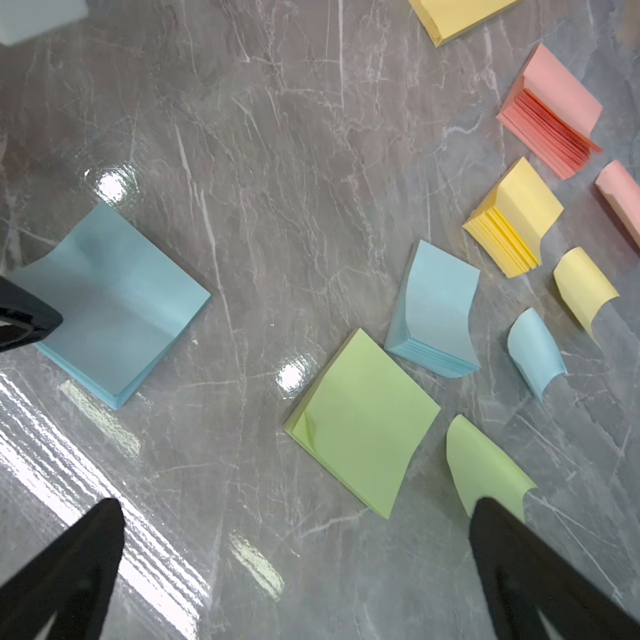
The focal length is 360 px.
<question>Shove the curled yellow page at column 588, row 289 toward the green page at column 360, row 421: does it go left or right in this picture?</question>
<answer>Left.</answer>
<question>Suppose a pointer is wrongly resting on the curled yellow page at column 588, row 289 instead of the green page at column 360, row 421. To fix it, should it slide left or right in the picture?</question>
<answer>Left.</answer>
